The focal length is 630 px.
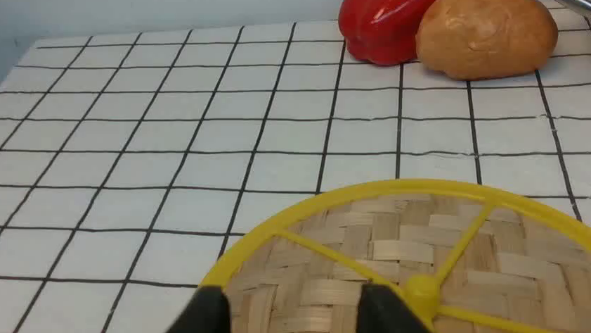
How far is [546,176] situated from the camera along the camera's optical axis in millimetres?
376

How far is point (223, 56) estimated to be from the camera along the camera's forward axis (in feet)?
1.807

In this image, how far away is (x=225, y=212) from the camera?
386mm

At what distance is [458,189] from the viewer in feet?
1.101

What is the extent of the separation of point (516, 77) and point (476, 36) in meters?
0.055

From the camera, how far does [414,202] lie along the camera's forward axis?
1.071 ft

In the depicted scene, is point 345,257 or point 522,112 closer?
point 345,257

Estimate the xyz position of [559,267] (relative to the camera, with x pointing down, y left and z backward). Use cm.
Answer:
(4.4, -11.6, -28.3)

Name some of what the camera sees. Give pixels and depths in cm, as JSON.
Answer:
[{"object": "flat woven yellow-spoked lid", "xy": [529, 279], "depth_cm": 27.5}, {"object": "white gridded tablecloth", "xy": [108, 193], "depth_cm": 41.6}]

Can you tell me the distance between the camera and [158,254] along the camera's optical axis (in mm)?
363

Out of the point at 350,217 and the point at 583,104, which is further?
the point at 583,104

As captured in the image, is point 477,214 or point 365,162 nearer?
point 477,214

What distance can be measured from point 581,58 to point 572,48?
0.051 ft

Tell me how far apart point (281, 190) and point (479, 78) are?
0.573ft

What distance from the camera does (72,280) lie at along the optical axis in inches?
13.98

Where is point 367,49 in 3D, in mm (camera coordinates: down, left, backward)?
(-90, -55, -493)

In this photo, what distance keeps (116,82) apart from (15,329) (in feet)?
0.853

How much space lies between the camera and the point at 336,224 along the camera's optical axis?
1.051ft
